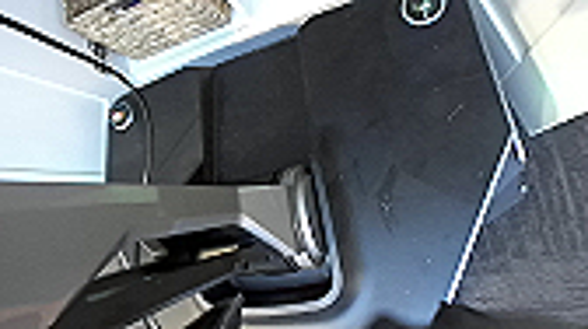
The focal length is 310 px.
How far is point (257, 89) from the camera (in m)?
0.529
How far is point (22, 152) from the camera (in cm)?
58.0
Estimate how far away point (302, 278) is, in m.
0.435
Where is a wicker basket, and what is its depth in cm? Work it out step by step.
Pixel: (138, 26)
Opposite edges: (75, 29), (211, 29)
Apparent size = 211 - 75 = 136 px
Physical size: about 29.1 cm
Distance from the camera = focal length * physical size / apparent size = 310 * 29.1 / 136 = 66.3 cm
